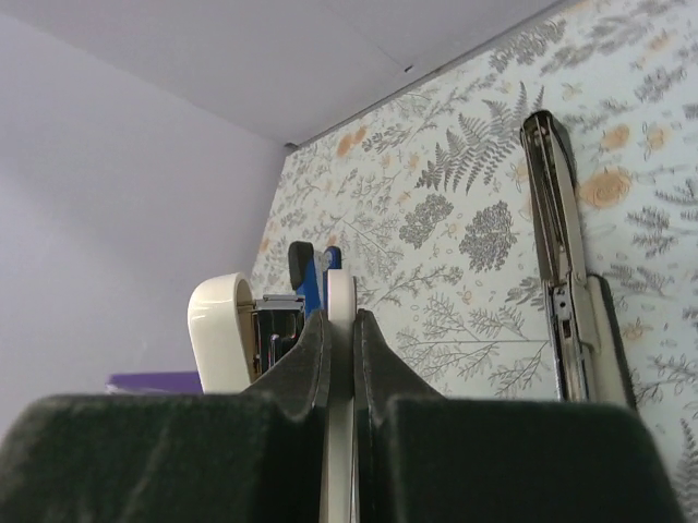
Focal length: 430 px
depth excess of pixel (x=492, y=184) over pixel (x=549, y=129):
64 mm
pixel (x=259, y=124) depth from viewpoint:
826 mm
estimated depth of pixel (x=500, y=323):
329 mm
